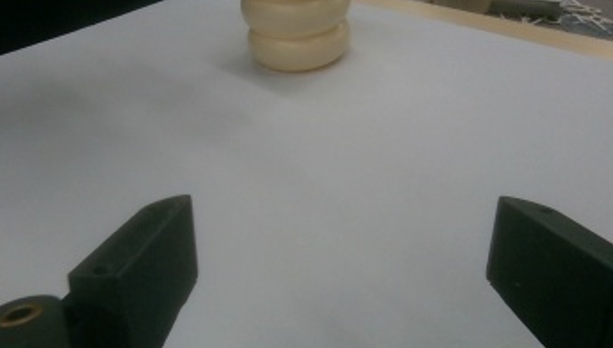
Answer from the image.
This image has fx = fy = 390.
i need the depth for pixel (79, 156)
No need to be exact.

0.30 m

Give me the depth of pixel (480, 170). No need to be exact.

0.25 m

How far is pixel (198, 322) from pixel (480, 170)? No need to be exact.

0.20 m

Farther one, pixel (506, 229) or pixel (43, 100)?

pixel (43, 100)

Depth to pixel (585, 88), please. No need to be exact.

0.32 m

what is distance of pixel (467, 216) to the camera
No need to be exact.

0.23 m

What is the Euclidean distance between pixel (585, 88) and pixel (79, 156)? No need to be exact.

0.41 m

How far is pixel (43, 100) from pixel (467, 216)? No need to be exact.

0.39 m

